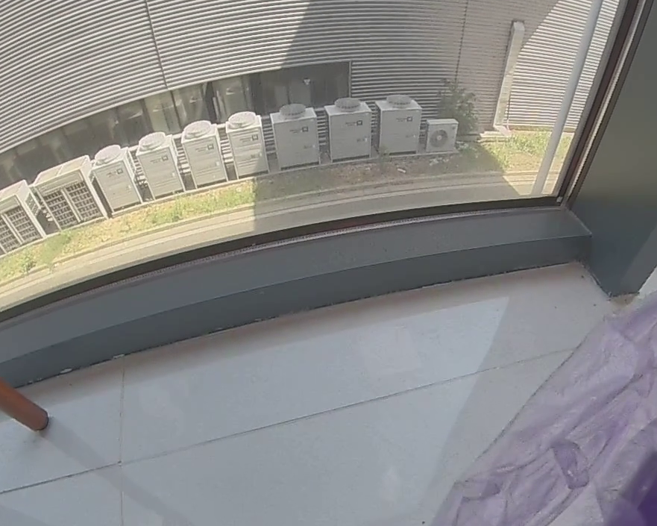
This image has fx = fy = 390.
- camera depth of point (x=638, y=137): 37.8 cm
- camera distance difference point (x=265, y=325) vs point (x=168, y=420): 8.1 cm
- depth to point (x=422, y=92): 42.4 cm
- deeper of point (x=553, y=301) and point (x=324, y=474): Point (x=553, y=301)
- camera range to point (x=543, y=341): 41.9 cm
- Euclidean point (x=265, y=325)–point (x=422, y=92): 31.5 cm
